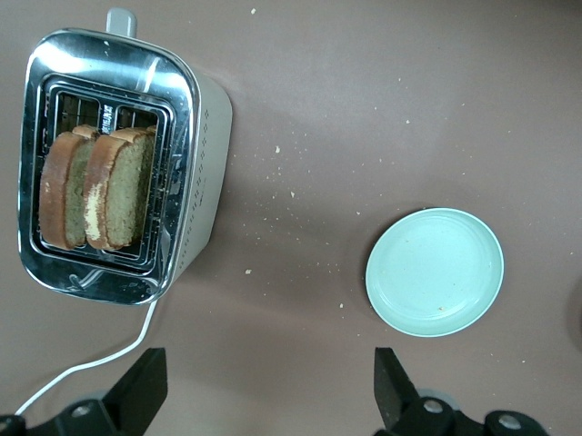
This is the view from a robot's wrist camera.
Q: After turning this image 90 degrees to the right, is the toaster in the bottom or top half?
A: Top
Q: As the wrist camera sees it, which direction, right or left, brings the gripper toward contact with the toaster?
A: Left
